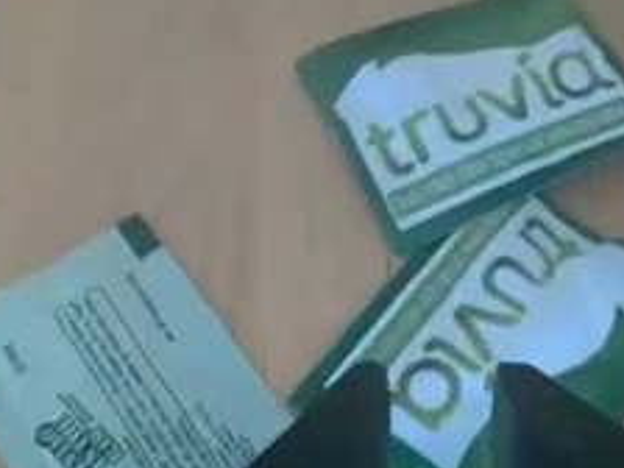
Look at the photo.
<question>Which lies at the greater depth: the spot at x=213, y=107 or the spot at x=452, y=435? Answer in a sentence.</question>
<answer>I'd go with the spot at x=213, y=107.</answer>
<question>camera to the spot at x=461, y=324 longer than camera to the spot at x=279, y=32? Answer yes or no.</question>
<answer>No.</answer>
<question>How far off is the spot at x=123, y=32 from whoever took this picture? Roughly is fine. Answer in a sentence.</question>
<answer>The spot at x=123, y=32 sits about 158 millimetres away.</answer>
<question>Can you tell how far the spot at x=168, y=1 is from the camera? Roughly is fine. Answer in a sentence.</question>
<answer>I'd estimate 161 millimetres.</answer>
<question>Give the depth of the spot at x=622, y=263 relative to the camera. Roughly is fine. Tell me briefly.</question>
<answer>Maybe 136 millimetres.</answer>
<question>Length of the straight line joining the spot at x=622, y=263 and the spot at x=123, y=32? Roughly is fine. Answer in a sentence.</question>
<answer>That's roughly 92 millimetres.</answer>
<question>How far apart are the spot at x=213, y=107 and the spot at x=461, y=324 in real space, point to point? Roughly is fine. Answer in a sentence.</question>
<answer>It's about 55 millimetres.</answer>
